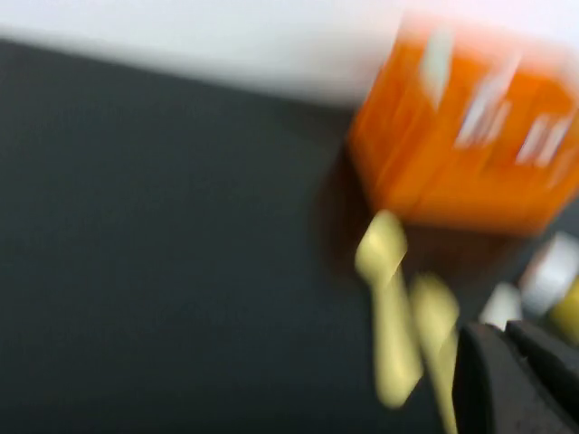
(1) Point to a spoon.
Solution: (389, 308)
